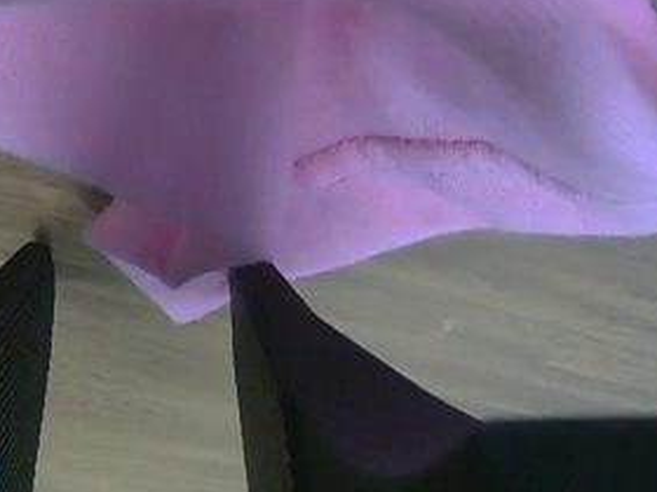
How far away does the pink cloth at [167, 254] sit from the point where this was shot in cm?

14.0

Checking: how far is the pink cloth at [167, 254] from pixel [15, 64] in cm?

4.0

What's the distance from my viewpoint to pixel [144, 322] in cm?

16.1

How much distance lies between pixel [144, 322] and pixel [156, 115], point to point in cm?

5.1

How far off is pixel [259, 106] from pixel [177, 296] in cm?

4.0

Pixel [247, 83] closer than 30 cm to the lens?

yes

